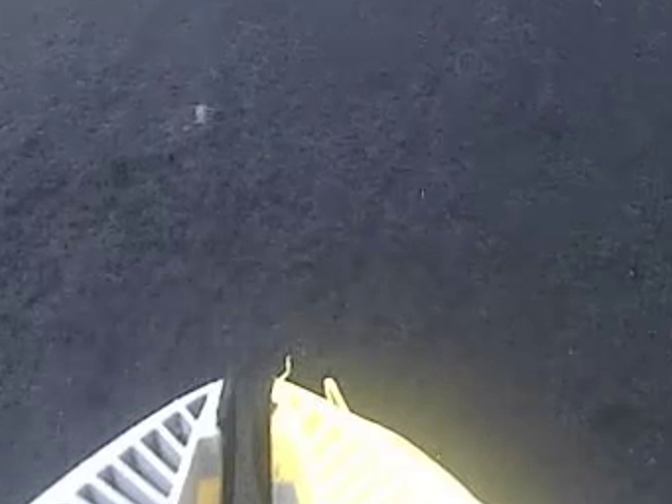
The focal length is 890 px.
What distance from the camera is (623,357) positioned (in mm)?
222

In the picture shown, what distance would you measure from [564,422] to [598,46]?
151 mm

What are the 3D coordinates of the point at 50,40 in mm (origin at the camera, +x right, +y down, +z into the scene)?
(-100, -74, 311)

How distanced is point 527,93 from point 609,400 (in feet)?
0.384

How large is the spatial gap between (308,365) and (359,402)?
16mm

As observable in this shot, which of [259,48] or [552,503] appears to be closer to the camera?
[552,503]

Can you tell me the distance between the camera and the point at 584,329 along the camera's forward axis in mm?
228

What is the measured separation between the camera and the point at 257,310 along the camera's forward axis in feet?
0.767

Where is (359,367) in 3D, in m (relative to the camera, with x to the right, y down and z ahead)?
(0.006, 0.029, 0.225)

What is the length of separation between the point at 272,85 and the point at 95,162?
2.50 inches

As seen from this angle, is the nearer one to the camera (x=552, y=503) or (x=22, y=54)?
(x=552, y=503)

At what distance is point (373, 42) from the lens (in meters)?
0.310

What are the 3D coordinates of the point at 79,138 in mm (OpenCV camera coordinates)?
(-81, -36, 280)

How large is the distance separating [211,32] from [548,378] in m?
0.172

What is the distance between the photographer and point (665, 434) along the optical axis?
8.22 inches

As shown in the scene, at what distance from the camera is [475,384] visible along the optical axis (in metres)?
0.219

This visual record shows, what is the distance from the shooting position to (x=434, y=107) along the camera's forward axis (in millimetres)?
289

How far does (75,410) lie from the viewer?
21.2 centimetres

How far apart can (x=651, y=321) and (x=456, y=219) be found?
0.060m

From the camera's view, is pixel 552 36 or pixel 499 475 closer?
pixel 499 475

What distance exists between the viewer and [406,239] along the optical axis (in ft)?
0.826
